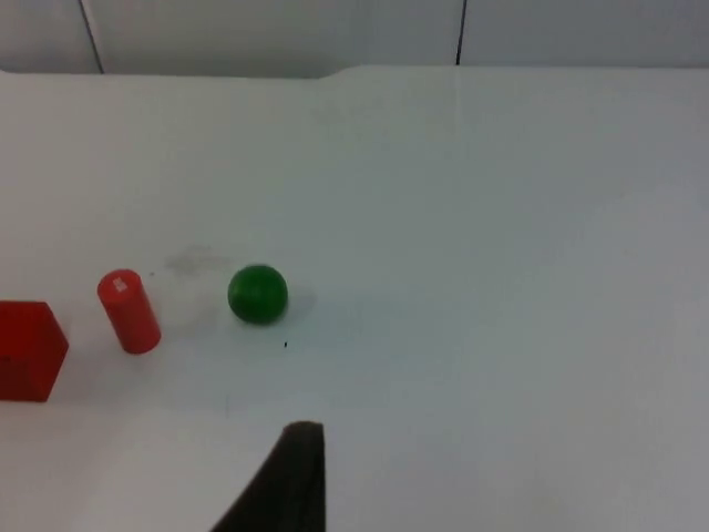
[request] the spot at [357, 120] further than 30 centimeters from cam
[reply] yes
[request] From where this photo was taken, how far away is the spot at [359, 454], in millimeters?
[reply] roughly 432 millimeters
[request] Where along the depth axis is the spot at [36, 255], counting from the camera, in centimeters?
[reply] roughly 55.4 centimeters
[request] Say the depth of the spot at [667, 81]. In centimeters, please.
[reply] roughly 71.8 centimeters
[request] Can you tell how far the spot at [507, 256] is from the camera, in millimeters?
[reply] roughly 548 millimeters
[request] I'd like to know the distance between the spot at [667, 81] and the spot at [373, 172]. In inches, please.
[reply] roughly 13.5 inches
